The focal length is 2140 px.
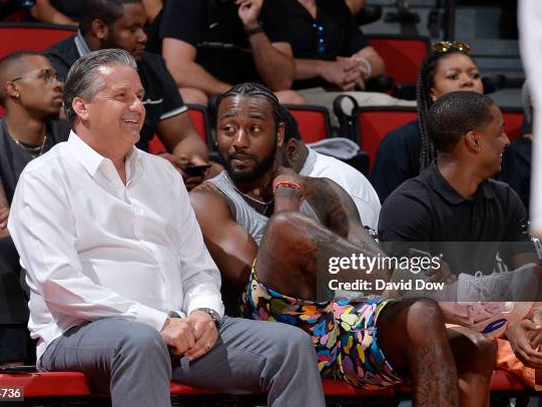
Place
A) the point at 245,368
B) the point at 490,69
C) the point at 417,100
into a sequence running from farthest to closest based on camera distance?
the point at 490,69, the point at 417,100, the point at 245,368

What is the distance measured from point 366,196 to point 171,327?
5.87ft

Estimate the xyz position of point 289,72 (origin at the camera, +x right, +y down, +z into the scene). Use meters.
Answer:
(0.08, -0.61, 9.93)

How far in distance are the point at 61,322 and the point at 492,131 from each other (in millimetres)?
1888

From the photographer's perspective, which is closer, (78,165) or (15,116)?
(78,165)

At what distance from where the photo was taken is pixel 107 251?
6017 millimetres

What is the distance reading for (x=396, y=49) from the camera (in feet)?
37.9

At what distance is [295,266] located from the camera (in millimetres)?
6118

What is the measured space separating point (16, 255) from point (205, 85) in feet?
10.2

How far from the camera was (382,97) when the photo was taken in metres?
10.3

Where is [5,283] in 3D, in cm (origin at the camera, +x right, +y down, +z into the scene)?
(-78, 23, 628)

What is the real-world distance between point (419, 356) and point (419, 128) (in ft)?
9.85

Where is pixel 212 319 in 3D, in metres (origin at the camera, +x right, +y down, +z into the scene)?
(-0.16, 0.32, 6.00)

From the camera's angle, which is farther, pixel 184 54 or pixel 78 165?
pixel 184 54

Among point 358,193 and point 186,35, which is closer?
point 358,193

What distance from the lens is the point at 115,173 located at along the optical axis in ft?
20.2

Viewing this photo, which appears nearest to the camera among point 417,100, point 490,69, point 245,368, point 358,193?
point 245,368

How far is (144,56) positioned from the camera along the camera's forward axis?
892cm

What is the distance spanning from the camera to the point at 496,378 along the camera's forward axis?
6413mm

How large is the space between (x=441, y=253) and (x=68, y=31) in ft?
12.6

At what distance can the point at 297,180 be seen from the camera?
22.0 ft

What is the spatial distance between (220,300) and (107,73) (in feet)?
2.44

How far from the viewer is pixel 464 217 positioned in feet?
22.6
